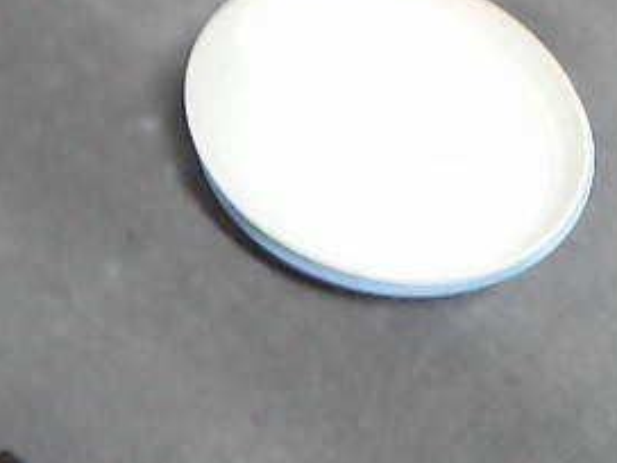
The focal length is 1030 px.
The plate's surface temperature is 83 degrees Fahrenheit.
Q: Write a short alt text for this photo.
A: A round dish with a white inside and a blue outer edge sits on a plain grey surface.
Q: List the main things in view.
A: a plate, a grey surface
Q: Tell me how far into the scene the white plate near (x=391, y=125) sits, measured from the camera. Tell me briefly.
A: I'd say 53cm.
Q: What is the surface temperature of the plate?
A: The plate's surface temperature is 83 degrees Fahrenheit.
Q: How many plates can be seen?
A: There is one plate in view.
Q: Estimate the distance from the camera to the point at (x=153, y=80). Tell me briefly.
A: The camera is 55cm from the point at (x=153, y=80).
